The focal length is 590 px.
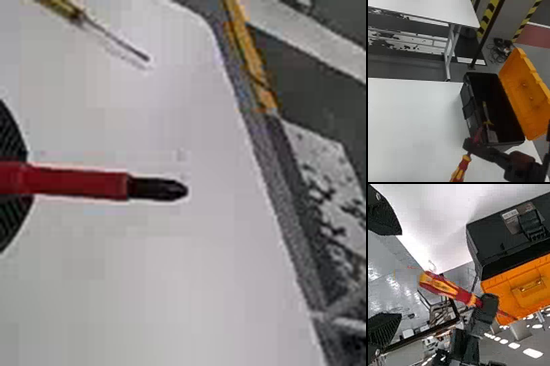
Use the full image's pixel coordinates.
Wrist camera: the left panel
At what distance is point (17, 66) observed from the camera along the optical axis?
0.657m

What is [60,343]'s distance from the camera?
467 mm

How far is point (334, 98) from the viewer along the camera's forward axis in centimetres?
317.7

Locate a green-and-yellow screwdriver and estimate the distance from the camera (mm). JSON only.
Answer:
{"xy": [55, 1], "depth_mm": 761}

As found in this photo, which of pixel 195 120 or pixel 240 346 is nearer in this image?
pixel 240 346

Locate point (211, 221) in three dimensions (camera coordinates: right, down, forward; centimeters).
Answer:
(3.3, 4.4, 67.0)

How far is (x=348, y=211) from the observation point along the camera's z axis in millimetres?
2450

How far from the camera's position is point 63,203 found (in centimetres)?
56.3

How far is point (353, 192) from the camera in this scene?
8.506 feet

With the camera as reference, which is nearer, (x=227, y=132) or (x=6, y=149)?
(x=6, y=149)

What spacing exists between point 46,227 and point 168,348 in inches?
6.03

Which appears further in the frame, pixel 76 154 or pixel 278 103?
pixel 278 103

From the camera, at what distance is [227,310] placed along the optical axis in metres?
0.593

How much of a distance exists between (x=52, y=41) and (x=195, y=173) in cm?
23.9

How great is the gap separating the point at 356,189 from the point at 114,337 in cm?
228.4

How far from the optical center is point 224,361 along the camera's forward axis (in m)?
0.548

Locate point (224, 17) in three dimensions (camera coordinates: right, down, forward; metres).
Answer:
(0.220, -0.866, 3.027)

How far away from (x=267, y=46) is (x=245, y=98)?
0.645 m
